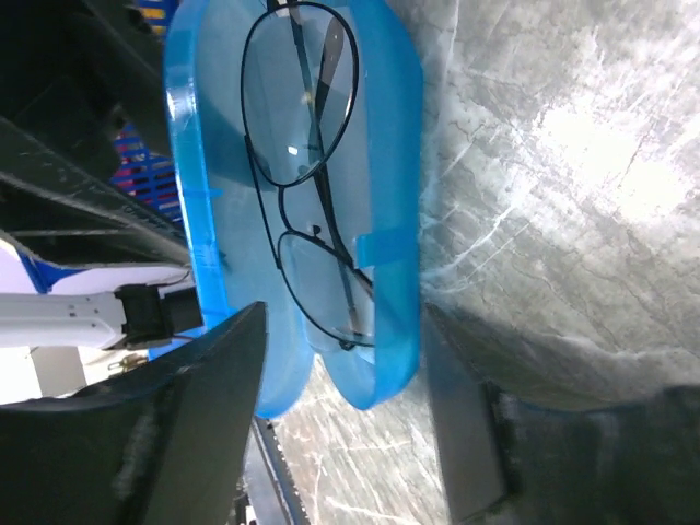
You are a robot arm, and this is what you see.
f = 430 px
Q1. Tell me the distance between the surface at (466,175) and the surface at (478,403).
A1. 0.074 metres

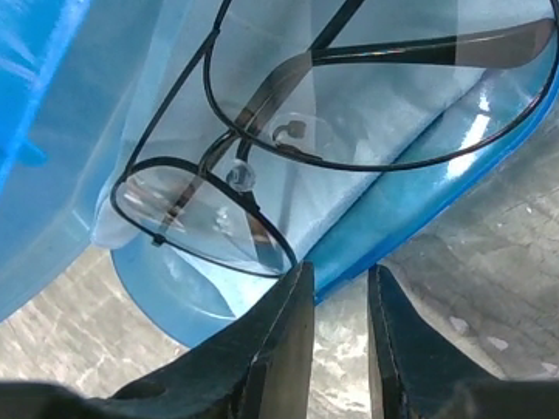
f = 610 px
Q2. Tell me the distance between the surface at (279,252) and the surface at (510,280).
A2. 0.058 metres

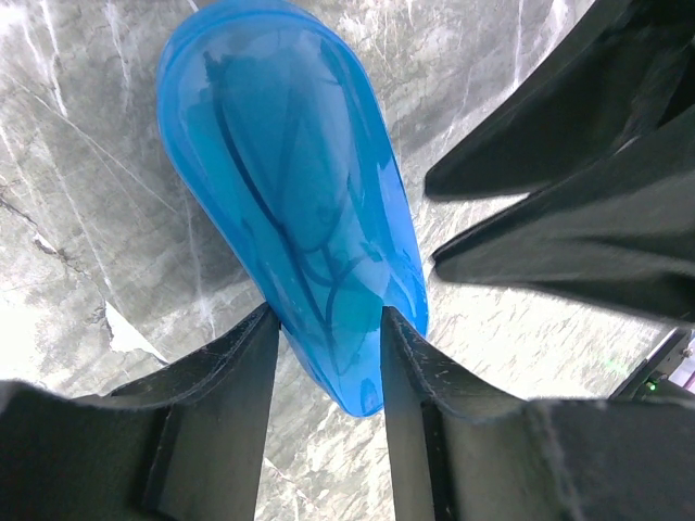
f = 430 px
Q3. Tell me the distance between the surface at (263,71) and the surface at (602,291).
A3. 0.115 metres

